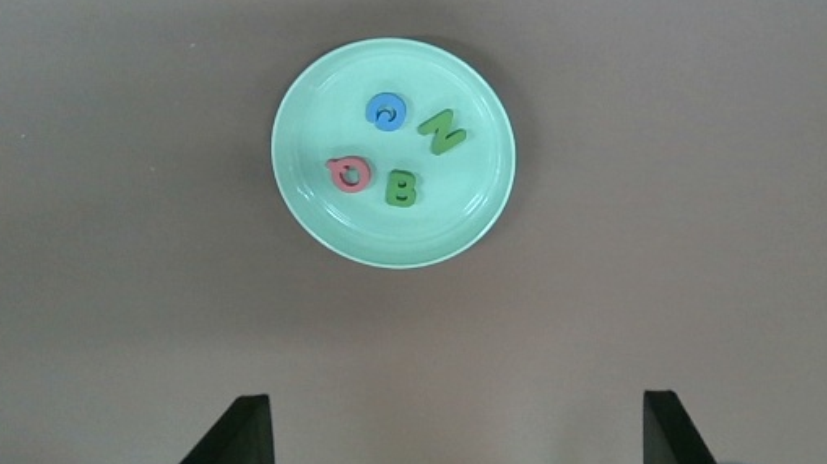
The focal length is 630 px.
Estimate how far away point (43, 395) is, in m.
0.617
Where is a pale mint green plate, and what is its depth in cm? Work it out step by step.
Location: (465, 184)
Edge pixels: (272, 153), (514, 153)
Size in the image = 514 - 272 = 242 px
Real size ~ 19.7 cm
Depth = focal length * real size / size in the image = 630 * 19.7 / 242 = 51.3 cm
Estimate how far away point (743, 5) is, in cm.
49.9
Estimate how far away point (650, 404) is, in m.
0.142
